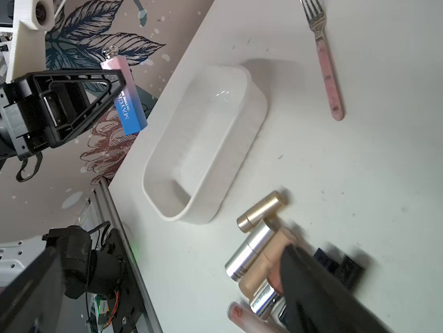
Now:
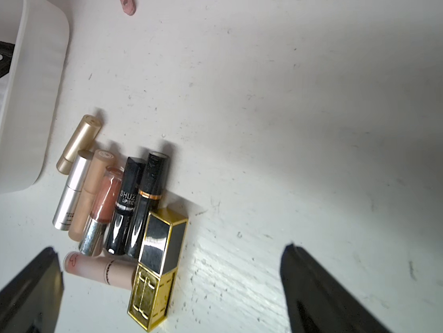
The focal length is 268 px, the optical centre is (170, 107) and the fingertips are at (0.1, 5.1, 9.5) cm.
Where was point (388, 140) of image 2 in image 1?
out of view
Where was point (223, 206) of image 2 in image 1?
out of view
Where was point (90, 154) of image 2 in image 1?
[271, 225]
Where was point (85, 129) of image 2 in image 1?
[272, 203]
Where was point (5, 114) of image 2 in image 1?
[209, 167]
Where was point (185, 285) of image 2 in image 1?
out of view
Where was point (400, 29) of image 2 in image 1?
out of view
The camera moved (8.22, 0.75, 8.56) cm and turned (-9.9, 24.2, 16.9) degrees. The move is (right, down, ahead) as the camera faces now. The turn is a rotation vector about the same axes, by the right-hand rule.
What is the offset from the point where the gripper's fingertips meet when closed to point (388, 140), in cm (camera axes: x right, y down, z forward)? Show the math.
Same point in image 1: out of view, so can't triangulate
Depth by eye ≈ 14.7 cm
Right of the camera = (x - centre x) × depth / focal length = (388 - 170) × 14.7 / 268 = 12.0 cm
Down from the camera = (y - centre y) × depth / focal length = (140 - 107) × 14.7 / 268 = 1.8 cm
From the fingertips = (right, down, depth) - fingertips = (12.0, 1.8, 14.7) - (0.1, 5.1, 9.5) = (11.9, -3.3, 5.2) cm
Between the fingers? no
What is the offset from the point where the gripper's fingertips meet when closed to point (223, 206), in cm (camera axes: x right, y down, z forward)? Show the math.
Same point in image 1: out of view, so can't triangulate
Depth by eye ≈ 19.6 cm
Right of the camera ≈ 3.9 cm
Down from the camera ≈ 6.7 cm
From the fingertips = (right, down, depth) - fingertips = (3.9, 6.7, 19.6) - (0.1, 5.1, 9.5) = (3.8, 1.6, 10.1) cm
Between the fingers? no
